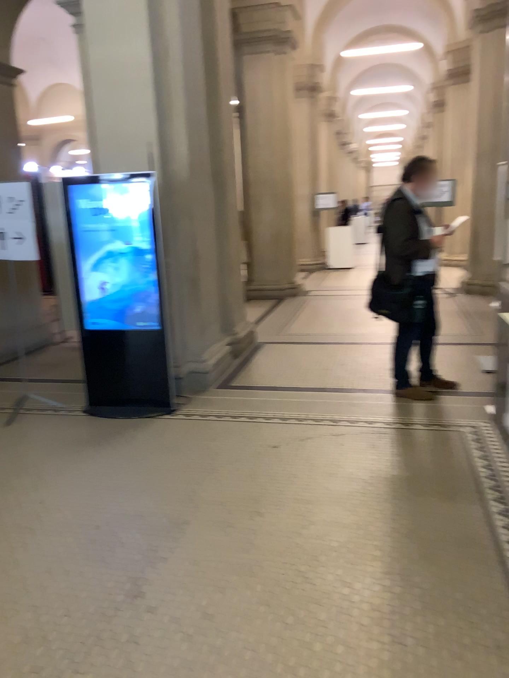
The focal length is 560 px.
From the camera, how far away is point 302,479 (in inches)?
126

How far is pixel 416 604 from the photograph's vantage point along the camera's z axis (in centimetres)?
217

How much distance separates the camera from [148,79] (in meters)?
4.44

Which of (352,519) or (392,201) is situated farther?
(392,201)

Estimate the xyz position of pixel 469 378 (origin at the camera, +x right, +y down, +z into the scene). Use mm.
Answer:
(1766, 345, 4633)

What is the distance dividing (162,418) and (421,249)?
2.30m

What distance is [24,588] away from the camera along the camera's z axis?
237 cm

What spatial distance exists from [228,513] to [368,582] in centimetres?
84

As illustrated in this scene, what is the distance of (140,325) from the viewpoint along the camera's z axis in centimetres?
431

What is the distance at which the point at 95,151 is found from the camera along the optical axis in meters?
4.48

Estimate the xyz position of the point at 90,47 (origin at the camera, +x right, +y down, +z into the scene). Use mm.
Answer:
(-1265, -2215, 4289)

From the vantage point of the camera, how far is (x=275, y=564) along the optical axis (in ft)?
8.07

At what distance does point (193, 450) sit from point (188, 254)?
6.38 ft

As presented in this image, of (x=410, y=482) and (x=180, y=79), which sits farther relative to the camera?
(x=180, y=79)

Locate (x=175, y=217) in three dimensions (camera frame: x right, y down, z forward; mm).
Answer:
(-674, -1003, 4688)

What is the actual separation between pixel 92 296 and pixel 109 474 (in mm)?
1572

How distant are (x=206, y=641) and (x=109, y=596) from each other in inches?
19.8

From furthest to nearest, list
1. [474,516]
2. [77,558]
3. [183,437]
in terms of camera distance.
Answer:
[183,437], [474,516], [77,558]

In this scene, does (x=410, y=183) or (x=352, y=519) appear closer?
(x=352, y=519)

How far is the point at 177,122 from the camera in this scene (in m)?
4.61

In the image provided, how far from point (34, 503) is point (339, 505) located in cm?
166

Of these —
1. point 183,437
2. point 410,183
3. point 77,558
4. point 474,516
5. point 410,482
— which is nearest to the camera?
point 77,558

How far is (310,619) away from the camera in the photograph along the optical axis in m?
2.12
